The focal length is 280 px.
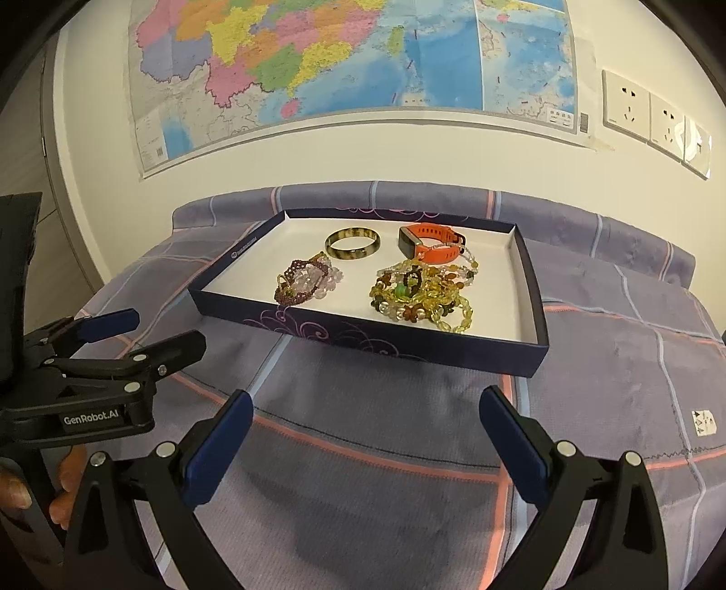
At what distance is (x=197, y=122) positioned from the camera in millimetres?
373

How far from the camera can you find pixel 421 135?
313 millimetres

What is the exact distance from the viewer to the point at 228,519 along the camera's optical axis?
0.106 meters

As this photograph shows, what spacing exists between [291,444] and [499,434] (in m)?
0.112

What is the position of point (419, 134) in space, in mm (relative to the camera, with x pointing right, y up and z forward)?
(74, 243, 313)

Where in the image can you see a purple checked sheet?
(635,363)

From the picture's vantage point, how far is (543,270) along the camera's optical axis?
244 millimetres

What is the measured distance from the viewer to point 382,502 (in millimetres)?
115

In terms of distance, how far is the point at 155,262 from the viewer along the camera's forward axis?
34.6 centimetres

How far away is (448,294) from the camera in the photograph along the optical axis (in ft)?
0.686

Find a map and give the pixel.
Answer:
(340, 59)

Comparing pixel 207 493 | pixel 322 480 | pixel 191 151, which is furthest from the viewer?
pixel 191 151

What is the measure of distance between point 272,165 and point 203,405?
0.401m

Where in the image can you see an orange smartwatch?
[429, 245]

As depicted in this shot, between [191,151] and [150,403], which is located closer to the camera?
[150,403]

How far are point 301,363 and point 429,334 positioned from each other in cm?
9.1

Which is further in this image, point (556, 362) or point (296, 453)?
point (556, 362)

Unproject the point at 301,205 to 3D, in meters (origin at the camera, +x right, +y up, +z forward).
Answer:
(-0.099, 0.173, 0.412)

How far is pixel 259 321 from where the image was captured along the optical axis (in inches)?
8.38

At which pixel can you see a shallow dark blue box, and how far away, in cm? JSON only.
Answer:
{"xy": [363, 338], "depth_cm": 18.4}

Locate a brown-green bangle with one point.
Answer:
(353,242)

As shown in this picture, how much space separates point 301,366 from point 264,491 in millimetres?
90
